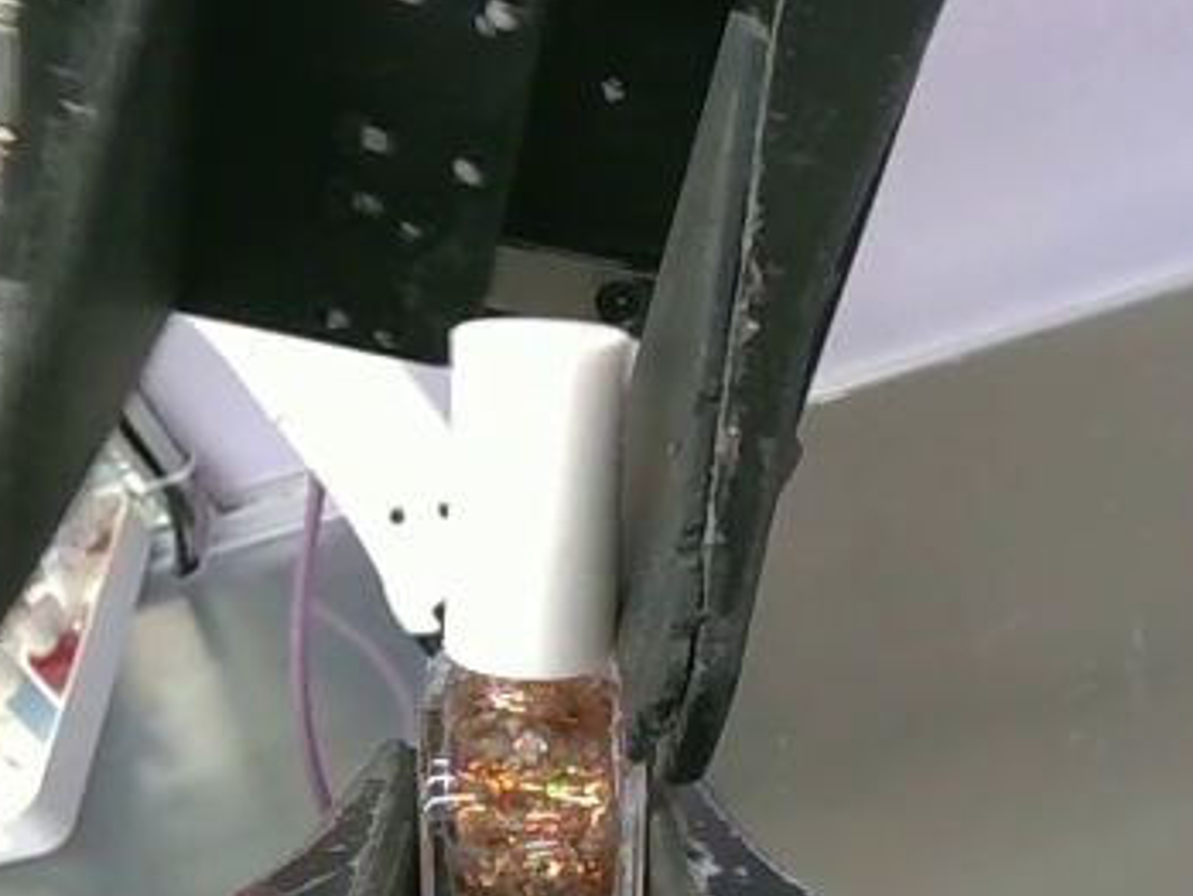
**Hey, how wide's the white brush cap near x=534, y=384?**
roughly 1.4 centimetres

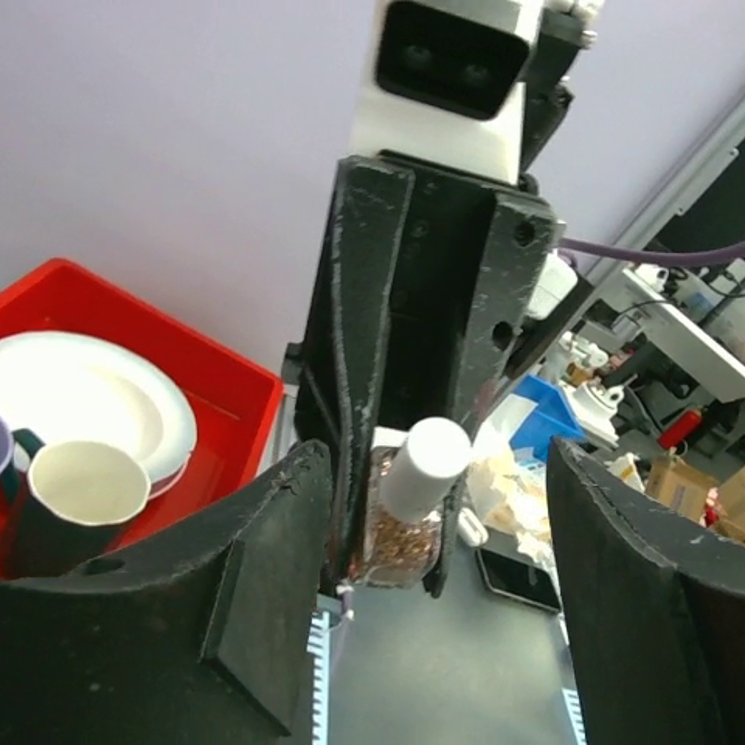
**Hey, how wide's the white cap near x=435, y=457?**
roughly 1.4 centimetres

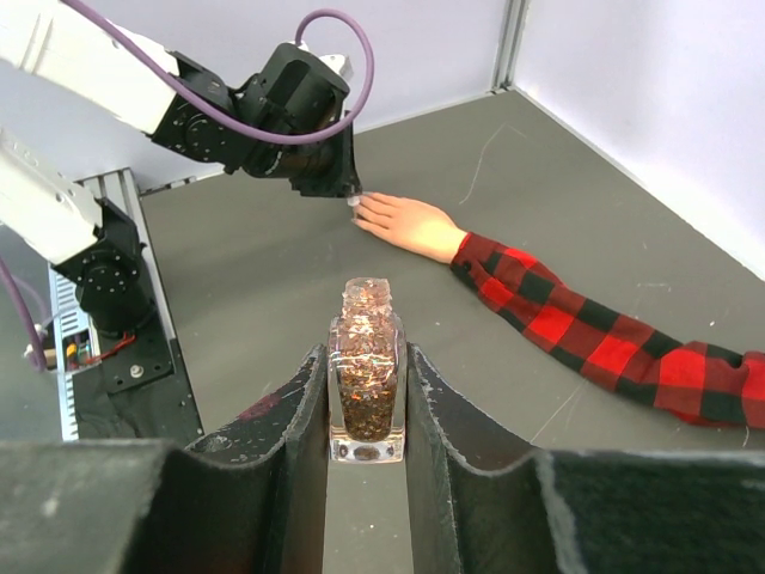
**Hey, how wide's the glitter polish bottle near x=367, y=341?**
roughly 1.9 centimetres

